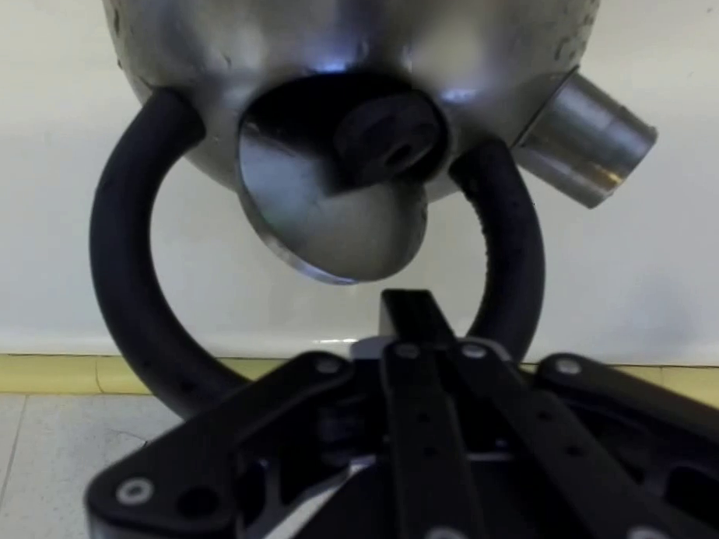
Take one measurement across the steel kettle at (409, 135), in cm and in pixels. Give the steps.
Real span ≈ 14.4 cm
Opposite edges: (205, 135), (656, 135)
Span in the image = 656 − 205 = 451 px
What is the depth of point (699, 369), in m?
0.32
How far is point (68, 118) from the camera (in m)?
0.37
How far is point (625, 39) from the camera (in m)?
0.30
